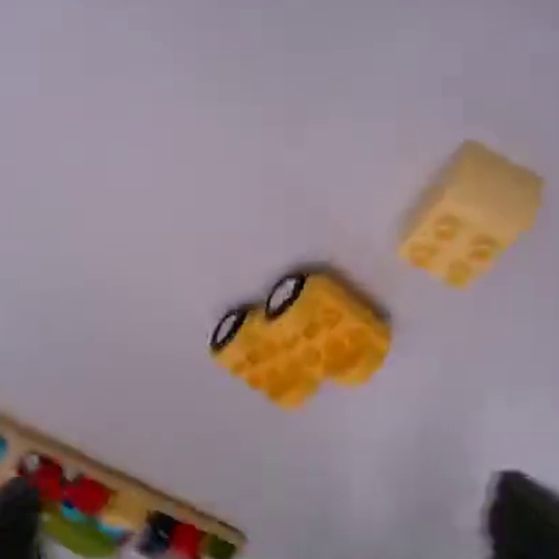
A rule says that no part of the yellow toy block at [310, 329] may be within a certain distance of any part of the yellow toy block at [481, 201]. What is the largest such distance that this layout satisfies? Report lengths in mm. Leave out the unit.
42
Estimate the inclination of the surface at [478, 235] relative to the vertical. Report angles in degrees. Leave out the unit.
87
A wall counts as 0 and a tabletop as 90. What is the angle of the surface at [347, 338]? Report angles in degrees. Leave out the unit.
68
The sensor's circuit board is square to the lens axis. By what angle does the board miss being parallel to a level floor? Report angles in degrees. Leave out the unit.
48
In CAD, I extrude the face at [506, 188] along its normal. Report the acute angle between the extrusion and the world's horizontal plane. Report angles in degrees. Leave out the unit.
32
